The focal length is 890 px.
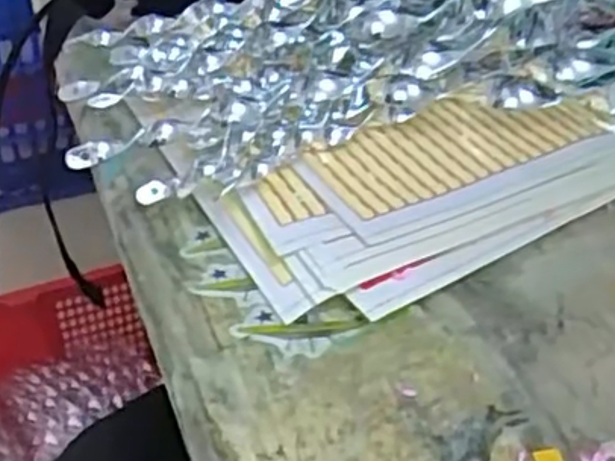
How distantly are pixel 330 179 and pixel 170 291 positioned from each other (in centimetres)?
10.8

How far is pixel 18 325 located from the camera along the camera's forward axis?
1044 millimetres

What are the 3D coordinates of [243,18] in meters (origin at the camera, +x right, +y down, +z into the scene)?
(-0.040, -0.133, 0.554)

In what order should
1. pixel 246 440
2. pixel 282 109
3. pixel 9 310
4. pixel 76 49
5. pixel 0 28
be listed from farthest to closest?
pixel 0 28, pixel 9 310, pixel 76 49, pixel 282 109, pixel 246 440

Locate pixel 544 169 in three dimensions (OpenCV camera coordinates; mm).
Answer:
(123, -32, 467)

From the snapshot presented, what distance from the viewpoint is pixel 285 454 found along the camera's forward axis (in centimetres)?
35.4

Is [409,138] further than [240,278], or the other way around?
[409,138]

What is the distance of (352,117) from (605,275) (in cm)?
15.1

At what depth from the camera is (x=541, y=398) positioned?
378mm

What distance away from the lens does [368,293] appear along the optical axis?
40.7 centimetres

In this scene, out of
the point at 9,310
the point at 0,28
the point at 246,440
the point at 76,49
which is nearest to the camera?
the point at 246,440

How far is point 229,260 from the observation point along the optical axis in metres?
0.426

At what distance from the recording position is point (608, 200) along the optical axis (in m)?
0.469

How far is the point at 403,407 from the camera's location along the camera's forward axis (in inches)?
14.67

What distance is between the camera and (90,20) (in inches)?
21.68

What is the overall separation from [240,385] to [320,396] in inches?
1.31

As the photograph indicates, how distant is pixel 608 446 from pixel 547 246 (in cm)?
11.2

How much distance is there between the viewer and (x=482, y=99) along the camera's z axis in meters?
0.478

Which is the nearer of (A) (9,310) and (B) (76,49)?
(B) (76,49)

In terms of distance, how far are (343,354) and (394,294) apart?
0.127 ft

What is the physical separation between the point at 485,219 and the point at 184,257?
0.487 feet

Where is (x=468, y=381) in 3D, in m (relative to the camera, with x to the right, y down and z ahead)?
(0.068, 0.063, 0.383)
